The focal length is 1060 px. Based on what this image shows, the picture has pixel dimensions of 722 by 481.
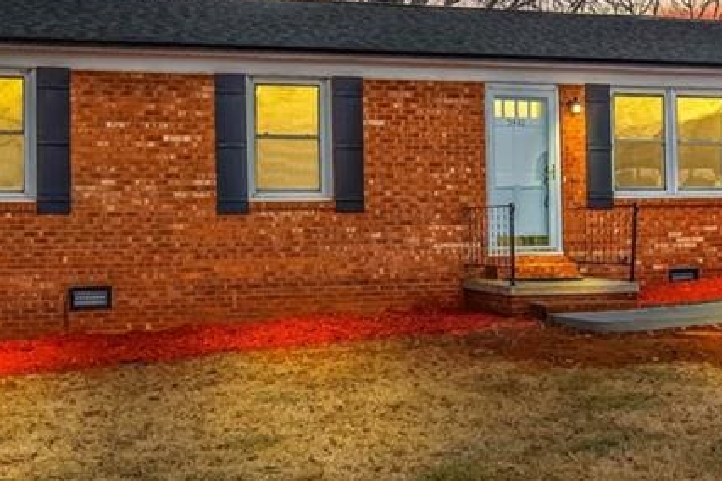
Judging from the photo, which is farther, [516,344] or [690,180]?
[690,180]

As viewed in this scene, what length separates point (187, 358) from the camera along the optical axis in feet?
35.7

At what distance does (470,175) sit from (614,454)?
23.6 feet

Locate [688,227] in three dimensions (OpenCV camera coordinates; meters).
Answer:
(4.65, -0.18, 14.79)

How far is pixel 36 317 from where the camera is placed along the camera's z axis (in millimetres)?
12027

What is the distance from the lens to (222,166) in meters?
12.5

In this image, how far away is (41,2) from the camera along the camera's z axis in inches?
521

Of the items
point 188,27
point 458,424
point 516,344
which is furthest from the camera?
point 188,27

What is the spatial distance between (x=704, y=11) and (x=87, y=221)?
3145 centimetres

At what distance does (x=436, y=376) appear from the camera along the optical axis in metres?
9.40

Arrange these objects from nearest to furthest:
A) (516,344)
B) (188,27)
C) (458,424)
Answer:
1. (458,424)
2. (516,344)
3. (188,27)

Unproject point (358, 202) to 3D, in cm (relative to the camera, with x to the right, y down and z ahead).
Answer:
(-2, -48, 1299)

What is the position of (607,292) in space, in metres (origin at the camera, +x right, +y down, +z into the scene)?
(3.02, 0.62, 12.90)

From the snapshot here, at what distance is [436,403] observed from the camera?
834 cm

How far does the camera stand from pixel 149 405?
8.71 m

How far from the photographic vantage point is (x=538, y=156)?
14082 millimetres

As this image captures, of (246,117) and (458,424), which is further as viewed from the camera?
(246,117)

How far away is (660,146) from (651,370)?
624cm

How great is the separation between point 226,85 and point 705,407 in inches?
272

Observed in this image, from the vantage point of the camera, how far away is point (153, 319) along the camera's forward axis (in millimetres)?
12391

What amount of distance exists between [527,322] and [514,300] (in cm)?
35

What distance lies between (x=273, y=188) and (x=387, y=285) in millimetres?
1854

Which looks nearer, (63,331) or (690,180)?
(63,331)
